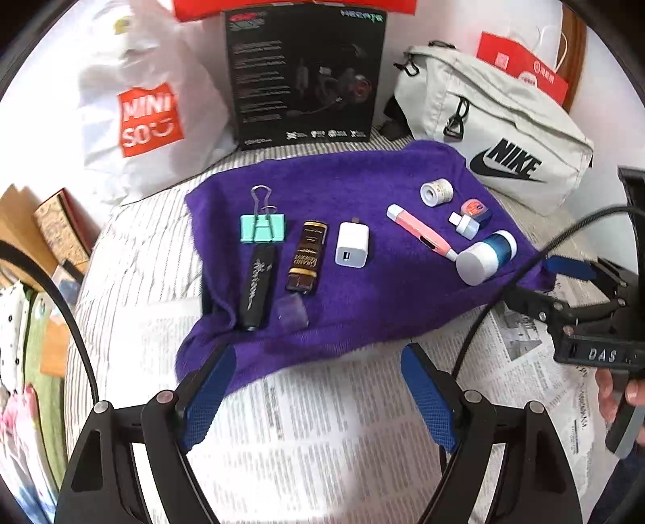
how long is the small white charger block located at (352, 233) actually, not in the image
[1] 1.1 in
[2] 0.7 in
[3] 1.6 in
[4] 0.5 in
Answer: 3
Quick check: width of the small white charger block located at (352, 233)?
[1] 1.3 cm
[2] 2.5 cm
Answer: 2
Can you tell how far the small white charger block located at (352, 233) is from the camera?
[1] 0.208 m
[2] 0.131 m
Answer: 1
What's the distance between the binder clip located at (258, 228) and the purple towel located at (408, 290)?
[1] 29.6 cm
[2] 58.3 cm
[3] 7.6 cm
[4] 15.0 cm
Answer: 4
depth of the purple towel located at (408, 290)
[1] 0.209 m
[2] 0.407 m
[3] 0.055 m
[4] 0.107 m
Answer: 1
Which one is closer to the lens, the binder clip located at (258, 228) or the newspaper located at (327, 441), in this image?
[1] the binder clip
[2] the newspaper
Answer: 2
